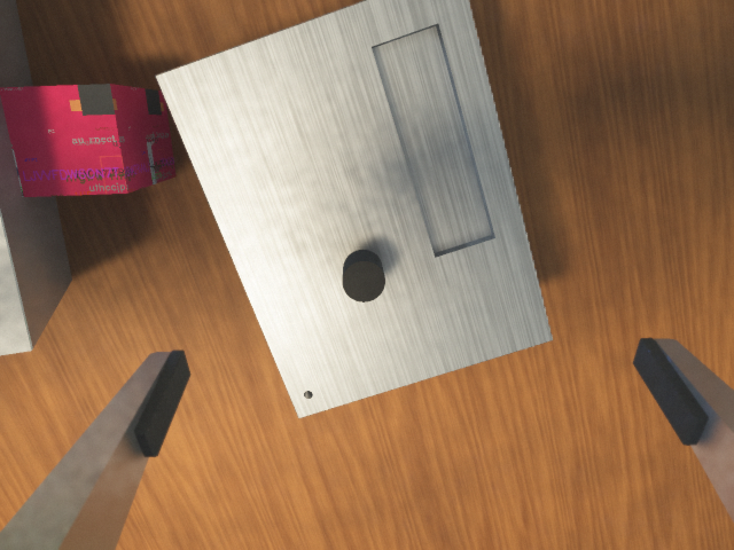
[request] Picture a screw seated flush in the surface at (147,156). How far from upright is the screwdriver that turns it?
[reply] roughly 90°
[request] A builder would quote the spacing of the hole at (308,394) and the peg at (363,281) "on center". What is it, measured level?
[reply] roughly 2.5 in
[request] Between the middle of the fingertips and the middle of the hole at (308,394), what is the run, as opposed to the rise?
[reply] roughly 3.3 in
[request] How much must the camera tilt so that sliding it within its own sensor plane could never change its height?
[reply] roughly 17°
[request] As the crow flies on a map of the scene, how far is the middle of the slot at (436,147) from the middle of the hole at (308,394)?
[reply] roughly 4.8 in
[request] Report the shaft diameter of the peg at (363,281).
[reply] roughly 0.7 in
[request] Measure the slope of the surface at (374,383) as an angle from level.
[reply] roughly 0°
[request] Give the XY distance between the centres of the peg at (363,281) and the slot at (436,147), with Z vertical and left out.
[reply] roughly 2.3 in
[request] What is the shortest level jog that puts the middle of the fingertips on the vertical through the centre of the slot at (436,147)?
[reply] roughly 1.5 in
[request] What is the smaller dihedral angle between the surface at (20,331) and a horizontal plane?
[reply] roughly 19°
